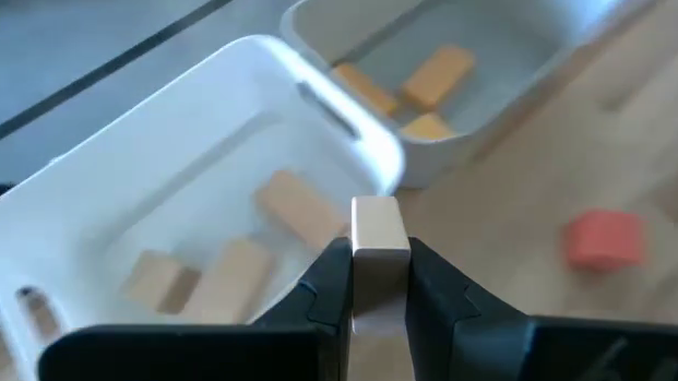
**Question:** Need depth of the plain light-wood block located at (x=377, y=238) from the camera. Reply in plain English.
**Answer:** In camera coordinates, the plain light-wood block located at (x=377, y=238) has a depth of 0.091 m.

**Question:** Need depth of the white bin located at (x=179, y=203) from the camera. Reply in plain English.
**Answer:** In camera coordinates, the white bin located at (x=179, y=203) has a depth of 0.269 m.

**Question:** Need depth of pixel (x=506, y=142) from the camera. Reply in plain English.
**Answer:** In camera coordinates, pixel (x=506, y=142) has a depth of 0.275 m.

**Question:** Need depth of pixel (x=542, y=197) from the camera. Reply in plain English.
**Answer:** In camera coordinates, pixel (x=542, y=197) has a depth of 0.254 m.

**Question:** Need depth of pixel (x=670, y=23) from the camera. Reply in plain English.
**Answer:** In camera coordinates, pixel (x=670, y=23) has a depth of 0.313 m.

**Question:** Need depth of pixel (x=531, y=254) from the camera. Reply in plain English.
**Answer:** In camera coordinates, pixel (x=531, y=254) has a depth of 0.238 m.

